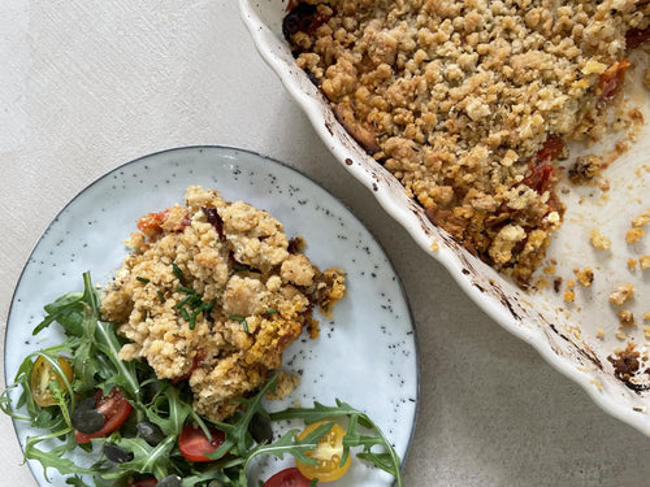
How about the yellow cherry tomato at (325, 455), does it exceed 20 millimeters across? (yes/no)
Yes
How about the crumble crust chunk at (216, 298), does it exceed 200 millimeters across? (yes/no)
No
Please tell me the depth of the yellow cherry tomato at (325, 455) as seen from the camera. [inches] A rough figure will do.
~20 inches
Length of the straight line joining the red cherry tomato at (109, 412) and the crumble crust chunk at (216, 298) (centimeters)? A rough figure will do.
~9 centimeters
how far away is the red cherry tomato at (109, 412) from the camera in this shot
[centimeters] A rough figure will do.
~51 centimeters
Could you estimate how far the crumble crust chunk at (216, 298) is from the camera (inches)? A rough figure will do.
~19 inches
